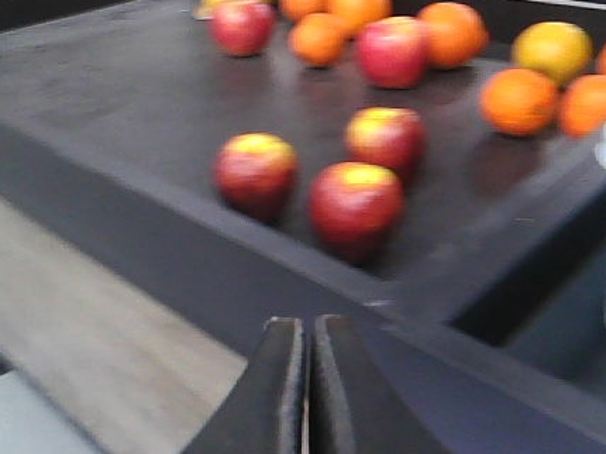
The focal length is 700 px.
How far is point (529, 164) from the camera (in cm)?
72.2
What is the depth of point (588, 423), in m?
0.328
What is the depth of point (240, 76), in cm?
103.4
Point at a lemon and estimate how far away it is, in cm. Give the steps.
Location: (554, 48)
Endpoints: (522, 34), (586, 63)
Size in pixels = √((586 - 522)² + (63 - 34)²) = 70 px
Physical size ≈ 8.6 cm
Depth = focal length · physical size / size in pixels = 700 · 8.6 / 70 = 86.0 cm
